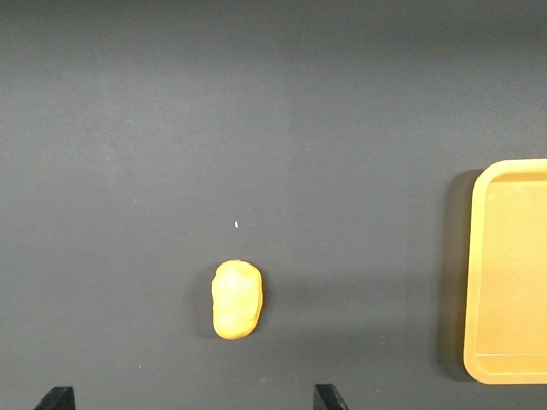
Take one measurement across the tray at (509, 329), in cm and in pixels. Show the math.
Physical size ≈ 26.3 cm
Edges: (509, 161), (509, 383)
Size in the image = 383 − 161 = 222 px
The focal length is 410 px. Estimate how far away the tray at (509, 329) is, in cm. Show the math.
Distance = focal length × physical size ÷ size in the image = 410 × 26.3 ÷ 222 = 48.6 cm
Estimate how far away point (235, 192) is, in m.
0.489
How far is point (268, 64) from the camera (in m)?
0.466
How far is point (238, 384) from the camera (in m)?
0.526
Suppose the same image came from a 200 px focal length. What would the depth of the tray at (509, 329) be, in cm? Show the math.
Distance = focal length × physical size ÷ size in the image = 200 × 26.3 ÷ 222 = 23.7 cm
